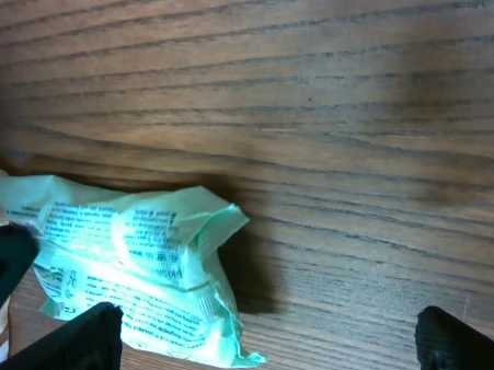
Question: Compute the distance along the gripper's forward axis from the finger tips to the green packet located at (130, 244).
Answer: Around 39 millimetres forward.

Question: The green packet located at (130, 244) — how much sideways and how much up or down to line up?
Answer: Roughly 54 millimetres to the left and 0 millimetres up.

